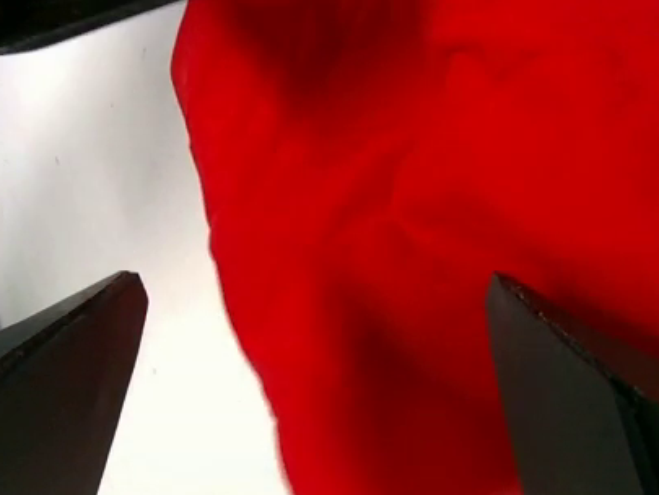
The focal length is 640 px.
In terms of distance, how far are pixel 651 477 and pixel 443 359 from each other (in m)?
0.11

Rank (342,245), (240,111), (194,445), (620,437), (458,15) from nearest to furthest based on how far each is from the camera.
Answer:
(620,437) < (458,15) < (342,245) < (240,111) < (194,445)

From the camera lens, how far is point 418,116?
7.16 inches

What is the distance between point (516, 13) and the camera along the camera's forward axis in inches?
6.23

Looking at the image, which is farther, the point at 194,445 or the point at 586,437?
the point at 194,445

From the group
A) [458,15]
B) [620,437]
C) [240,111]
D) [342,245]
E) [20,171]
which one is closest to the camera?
[620,437]

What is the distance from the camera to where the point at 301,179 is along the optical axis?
0.684 ft

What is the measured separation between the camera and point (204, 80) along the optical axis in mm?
228

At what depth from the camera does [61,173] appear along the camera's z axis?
0.48 m

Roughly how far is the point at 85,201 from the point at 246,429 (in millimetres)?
222

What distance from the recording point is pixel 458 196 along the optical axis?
0.17 meters

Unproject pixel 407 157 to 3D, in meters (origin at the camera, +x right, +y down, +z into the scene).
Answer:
(0.022, -0.026, 0.182)

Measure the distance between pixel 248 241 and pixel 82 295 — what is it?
9.4 centimetres

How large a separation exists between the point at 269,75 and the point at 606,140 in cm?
11.9

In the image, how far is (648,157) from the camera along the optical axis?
13.7 centimetres

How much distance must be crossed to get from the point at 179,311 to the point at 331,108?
0.638ft

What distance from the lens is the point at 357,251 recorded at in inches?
7.64

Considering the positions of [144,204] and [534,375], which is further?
[144,204]

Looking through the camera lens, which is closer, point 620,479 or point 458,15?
point 620,479

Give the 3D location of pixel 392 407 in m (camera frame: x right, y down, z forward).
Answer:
(0.018, 0.046, 0.186)

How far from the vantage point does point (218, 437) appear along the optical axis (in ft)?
1.11

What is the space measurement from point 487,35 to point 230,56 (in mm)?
99

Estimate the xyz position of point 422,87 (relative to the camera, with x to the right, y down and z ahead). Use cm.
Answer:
(2.7, -4.6, 18.2)
